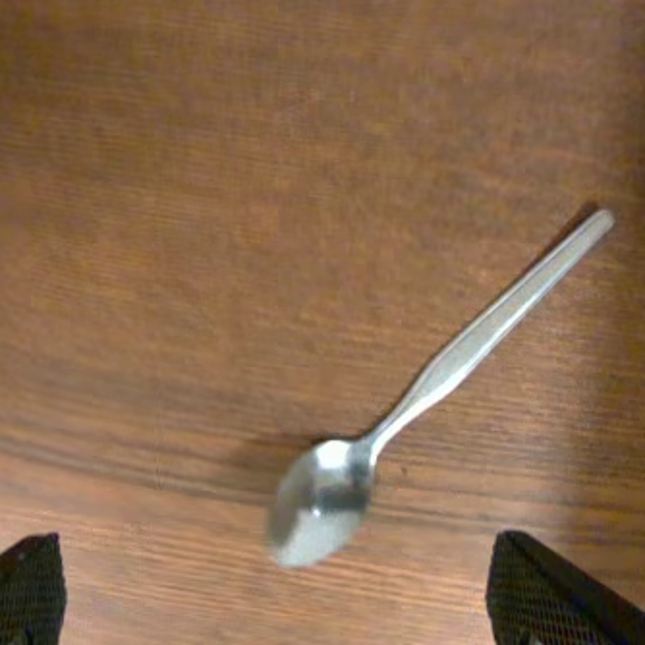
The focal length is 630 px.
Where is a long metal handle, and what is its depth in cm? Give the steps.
Position in the image: (460, 356)
Opposite edges: (373, 445), (608, 210)
Apparent size = √((608 - 373)² + (445 - 210)²) = 332 px
Actual size ≈ 10.0 cm
Depth = focal length × actual size / apparent size = 630 × 10.0 / 332 = 19.0 cm
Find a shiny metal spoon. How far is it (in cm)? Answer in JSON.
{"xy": [319, 506], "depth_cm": 19.6}
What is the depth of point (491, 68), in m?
0.185
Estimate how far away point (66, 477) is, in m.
0.198
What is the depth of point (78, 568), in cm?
19.9
